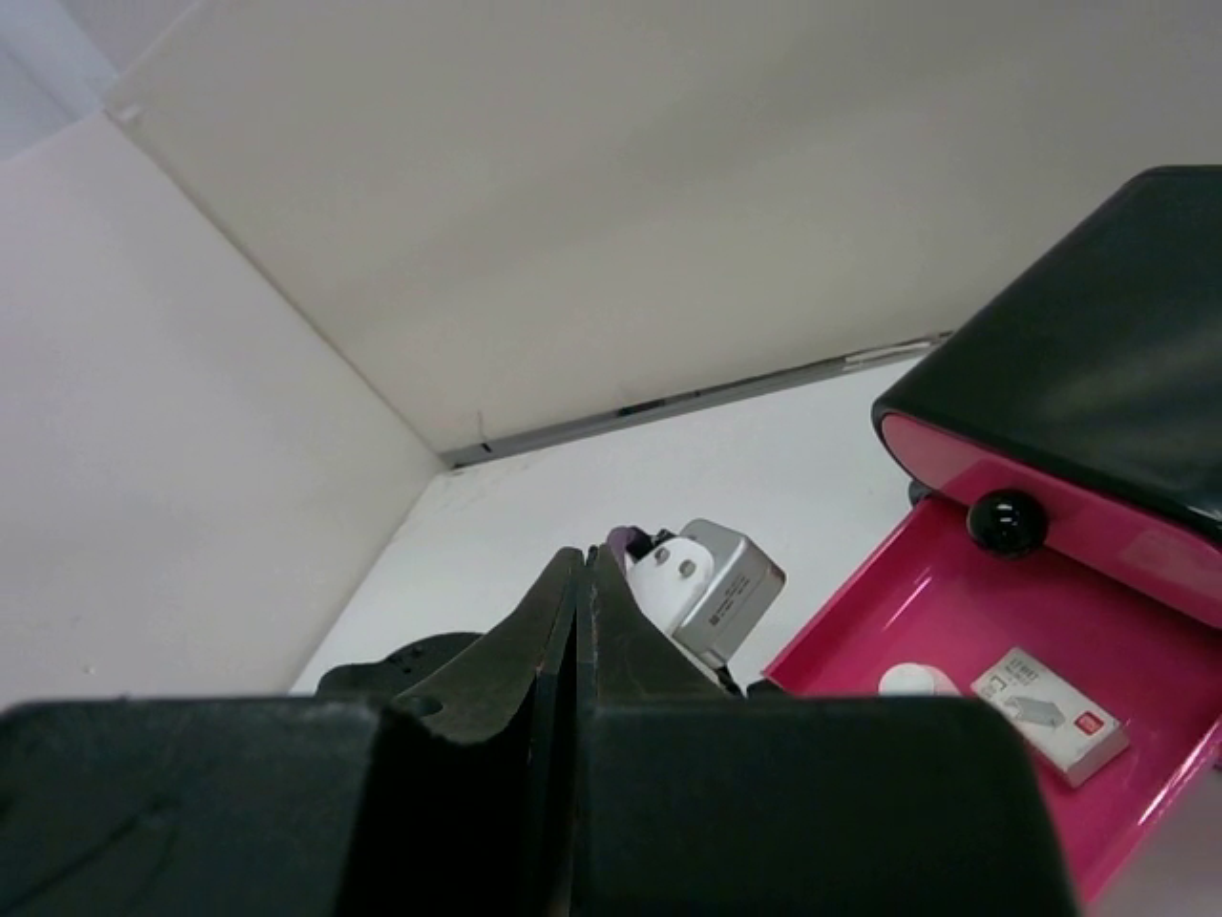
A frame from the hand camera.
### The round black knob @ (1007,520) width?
27 mm

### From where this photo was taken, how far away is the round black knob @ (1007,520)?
297 mm

